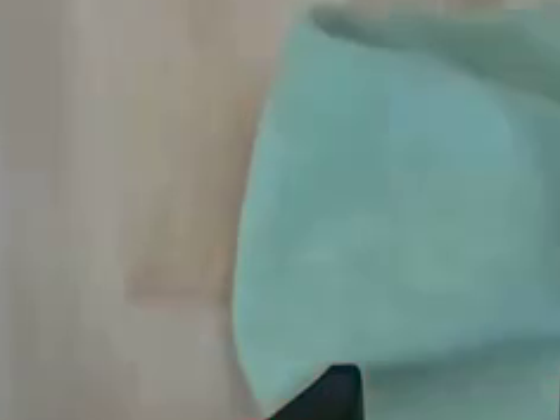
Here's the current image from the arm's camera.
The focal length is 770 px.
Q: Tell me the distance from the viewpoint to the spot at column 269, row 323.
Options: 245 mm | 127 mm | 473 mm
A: 245 mm
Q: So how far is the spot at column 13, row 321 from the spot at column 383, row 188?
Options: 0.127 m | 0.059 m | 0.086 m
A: 0.127 m
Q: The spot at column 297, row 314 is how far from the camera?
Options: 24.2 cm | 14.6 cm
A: 24.2 cm
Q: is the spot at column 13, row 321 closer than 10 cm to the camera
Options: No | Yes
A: No
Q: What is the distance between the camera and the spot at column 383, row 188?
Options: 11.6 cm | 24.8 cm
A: 24.8 cm
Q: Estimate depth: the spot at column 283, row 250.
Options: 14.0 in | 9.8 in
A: 9.8 in
